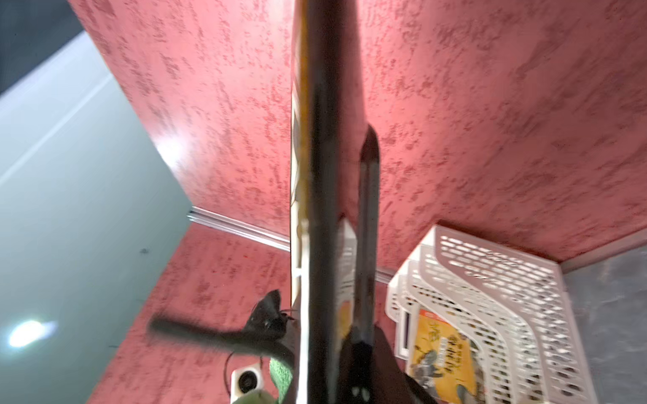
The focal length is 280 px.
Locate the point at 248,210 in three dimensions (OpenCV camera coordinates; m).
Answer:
(-0.217, 0.021, 0.857)

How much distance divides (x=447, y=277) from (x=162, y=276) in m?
0.80

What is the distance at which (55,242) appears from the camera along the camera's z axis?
1.81 m

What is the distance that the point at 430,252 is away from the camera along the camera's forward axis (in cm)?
64.3

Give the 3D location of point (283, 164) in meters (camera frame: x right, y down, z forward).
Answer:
(-0.080, -0.075, 0.592)

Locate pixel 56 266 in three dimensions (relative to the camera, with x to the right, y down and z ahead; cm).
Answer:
(-160.8, 35.6, 186.5)

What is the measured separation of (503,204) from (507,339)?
278mm

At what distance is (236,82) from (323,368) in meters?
0.45

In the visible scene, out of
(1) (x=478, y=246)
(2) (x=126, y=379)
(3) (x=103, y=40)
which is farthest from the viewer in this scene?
(2) (x=126, y=379)

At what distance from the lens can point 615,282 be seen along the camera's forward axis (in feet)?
1.48

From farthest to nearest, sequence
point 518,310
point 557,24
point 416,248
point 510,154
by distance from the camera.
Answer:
point 416,248
point 518,310
point 510,154
point 557,24

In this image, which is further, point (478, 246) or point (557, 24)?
point (478, 246)

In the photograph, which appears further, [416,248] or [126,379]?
[126,379]

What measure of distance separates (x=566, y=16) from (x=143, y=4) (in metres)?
0.50

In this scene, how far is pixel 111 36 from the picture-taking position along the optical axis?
447 mm

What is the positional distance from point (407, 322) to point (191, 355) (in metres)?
0.58

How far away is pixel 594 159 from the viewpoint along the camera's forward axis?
36.6 centimetres

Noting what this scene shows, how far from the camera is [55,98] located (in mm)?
1565

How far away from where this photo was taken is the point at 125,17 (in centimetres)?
40.7

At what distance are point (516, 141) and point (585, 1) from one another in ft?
0.57

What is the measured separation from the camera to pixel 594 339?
0.47 meters

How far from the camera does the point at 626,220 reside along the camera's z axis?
1.445 feet

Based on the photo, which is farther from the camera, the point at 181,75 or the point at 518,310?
the point at 518,310
